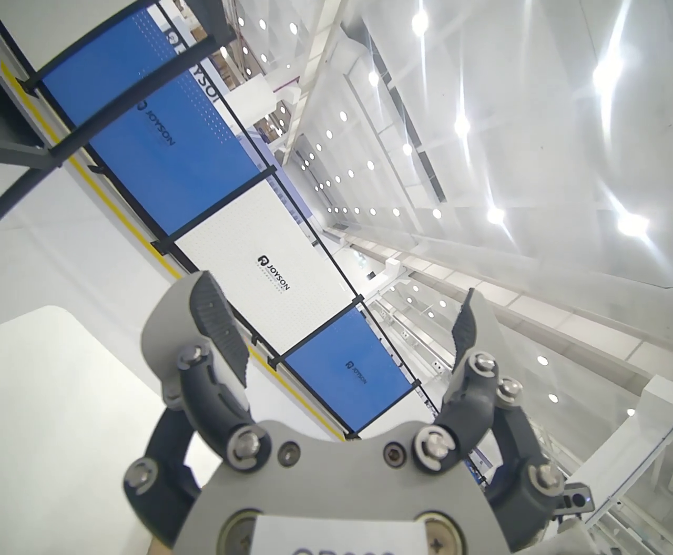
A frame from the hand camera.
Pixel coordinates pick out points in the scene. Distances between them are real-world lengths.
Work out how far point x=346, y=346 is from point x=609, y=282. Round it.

Roughly 5.3m.

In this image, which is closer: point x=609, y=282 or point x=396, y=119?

Point x=609, y=282.

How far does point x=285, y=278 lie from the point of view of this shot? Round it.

Roughly 2.4m.

